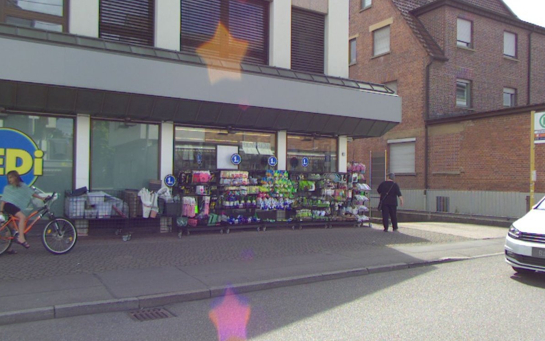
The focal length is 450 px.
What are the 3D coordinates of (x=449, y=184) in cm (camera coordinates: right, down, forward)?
(795, 60, 2094)

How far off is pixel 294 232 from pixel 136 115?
4.56 meters

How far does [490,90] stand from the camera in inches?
977

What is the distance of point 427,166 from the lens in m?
22.0

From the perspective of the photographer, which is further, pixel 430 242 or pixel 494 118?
pixel 494 118

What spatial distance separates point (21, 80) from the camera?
804cm

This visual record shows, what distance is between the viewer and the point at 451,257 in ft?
29.9

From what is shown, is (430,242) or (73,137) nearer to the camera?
(73,137)

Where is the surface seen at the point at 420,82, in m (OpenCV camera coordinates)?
(7.10, -4.09, 22.39)

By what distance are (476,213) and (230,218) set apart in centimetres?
1191

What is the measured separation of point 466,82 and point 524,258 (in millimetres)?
18239

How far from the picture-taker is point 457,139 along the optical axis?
2066 cm

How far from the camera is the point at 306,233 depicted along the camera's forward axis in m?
11.0

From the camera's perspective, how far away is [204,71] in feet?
32.8

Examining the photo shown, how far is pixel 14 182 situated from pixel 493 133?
58.9 feet

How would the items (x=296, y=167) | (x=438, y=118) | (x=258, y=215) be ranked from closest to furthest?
(x=258, y=215) → (x=296, y=167) → (x=438, y=118)

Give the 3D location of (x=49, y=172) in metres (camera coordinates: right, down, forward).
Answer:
(-4.70, 0.04, 9.23)

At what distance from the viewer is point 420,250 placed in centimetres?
949

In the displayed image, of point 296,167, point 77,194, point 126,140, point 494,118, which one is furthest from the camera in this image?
point 494,118

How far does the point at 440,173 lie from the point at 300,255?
14.9 metres

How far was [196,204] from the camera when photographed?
10714 millimetres

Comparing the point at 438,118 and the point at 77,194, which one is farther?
the point at 438,118

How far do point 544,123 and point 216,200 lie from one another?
10208 mm
